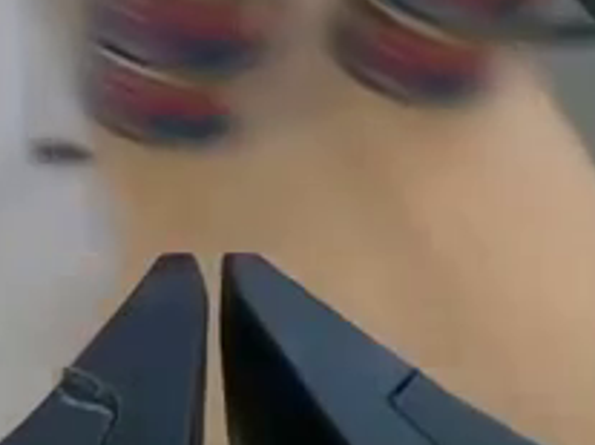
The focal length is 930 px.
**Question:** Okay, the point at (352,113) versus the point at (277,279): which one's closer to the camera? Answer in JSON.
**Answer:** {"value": "point at (277,279)"}

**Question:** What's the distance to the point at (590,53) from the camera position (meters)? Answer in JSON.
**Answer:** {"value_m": 2.054}

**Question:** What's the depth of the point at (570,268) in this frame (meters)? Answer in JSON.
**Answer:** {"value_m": 0.366}

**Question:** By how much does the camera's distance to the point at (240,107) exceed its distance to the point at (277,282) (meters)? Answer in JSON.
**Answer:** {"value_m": 0.260}

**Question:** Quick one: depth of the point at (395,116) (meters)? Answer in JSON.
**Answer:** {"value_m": 0.393}

